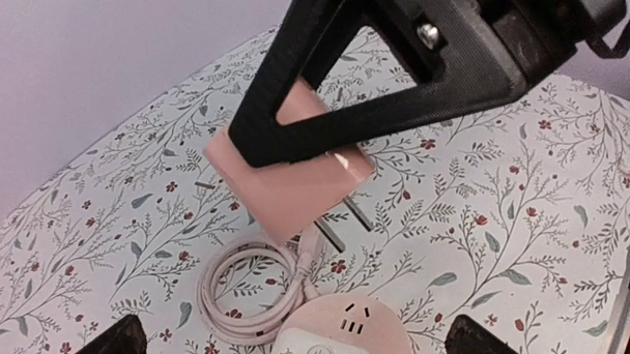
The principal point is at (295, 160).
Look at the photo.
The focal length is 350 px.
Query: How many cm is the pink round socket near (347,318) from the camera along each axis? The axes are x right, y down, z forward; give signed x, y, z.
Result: (3.8, 11.6, 24.1)
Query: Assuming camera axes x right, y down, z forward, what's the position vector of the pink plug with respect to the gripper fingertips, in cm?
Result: (-0.2, -4.1, 1.5)
